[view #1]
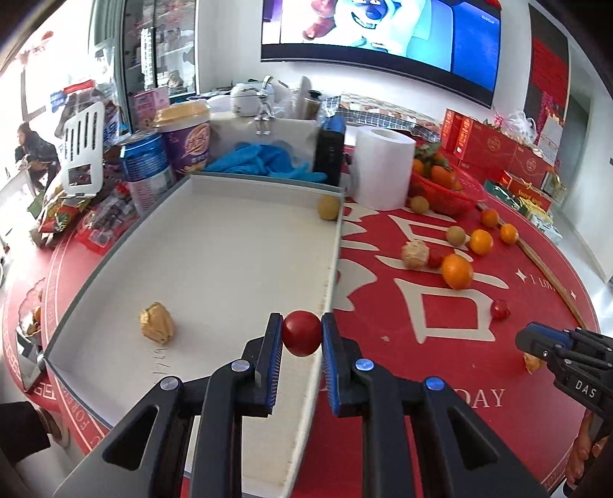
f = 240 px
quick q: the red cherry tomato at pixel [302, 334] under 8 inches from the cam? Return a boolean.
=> True
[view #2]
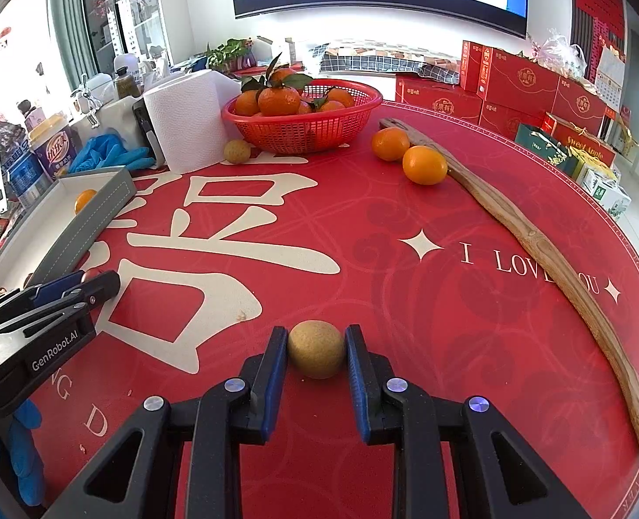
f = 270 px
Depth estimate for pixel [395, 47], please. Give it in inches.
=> ~45.9 inches.
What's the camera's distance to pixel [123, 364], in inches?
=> ~4.8 inches.
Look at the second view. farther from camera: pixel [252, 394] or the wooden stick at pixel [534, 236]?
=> The wooden stick at pixel [534, 236].
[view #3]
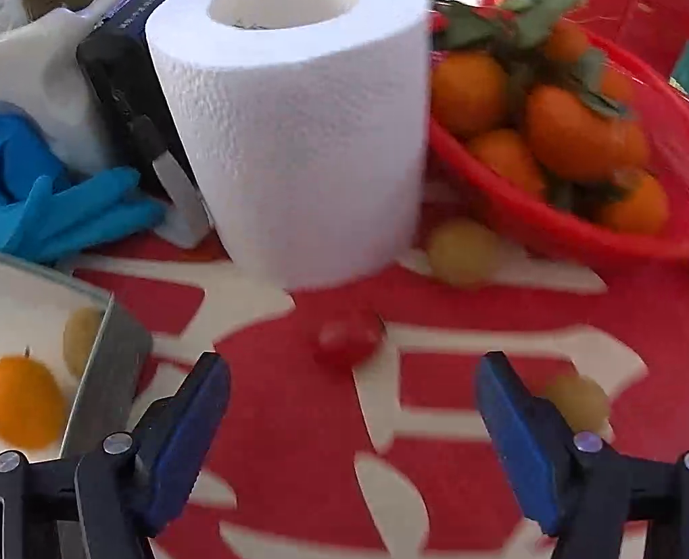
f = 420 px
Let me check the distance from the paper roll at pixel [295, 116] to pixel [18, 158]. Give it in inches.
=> ~5.9 inches.
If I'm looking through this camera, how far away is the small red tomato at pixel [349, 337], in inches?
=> ~5.2 inches.
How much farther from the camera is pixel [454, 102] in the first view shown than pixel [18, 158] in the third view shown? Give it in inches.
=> 43.3 inches.
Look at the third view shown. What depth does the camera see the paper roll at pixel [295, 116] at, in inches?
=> ~3.5 inches.
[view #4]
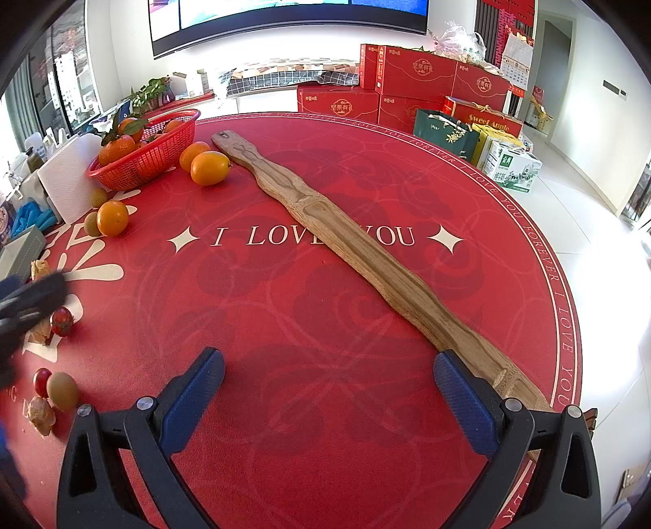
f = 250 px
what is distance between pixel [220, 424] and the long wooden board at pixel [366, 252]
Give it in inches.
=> ~4.8 inches.
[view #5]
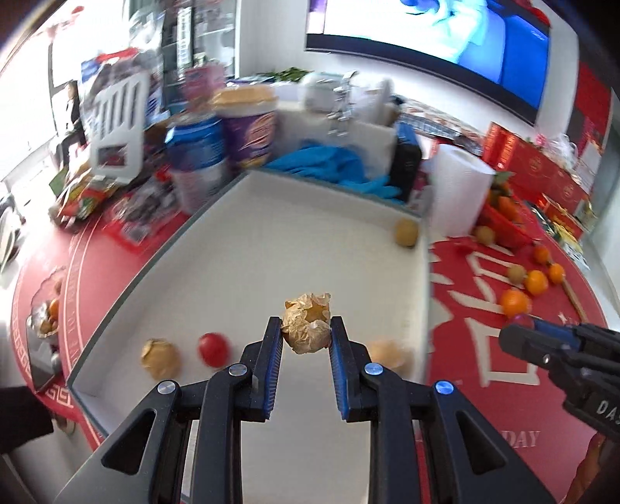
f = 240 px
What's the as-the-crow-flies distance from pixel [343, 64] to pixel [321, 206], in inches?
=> ~71.1 inches.
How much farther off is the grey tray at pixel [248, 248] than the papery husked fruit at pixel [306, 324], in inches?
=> ~4.4 inches.
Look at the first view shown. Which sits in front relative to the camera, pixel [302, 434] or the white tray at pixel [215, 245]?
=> Pixel [302, 434].
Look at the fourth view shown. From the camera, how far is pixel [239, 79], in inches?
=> ~40.7 inches.
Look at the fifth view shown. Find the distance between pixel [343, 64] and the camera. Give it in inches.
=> ~51.6 inches.
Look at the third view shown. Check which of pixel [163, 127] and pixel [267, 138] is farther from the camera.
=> Pixel [163, 127].
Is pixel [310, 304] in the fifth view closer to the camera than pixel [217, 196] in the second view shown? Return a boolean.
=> True
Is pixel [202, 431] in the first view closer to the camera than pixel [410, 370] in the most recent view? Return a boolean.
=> True
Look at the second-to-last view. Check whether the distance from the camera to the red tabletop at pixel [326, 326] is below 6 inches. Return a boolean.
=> True
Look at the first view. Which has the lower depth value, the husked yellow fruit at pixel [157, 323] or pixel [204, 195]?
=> The husked yellow fruit at pixel [157, 323].
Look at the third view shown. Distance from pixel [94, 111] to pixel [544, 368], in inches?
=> ~8.1 inches.
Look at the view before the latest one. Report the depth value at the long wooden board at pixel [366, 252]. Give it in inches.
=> ~5.7 inches.
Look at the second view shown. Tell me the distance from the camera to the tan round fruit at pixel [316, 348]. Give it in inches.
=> ~4.1 inches.
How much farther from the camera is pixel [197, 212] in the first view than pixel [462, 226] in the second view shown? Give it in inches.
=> 3.7 inches.
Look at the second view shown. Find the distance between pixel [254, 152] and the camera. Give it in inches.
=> ~10.6 inches.
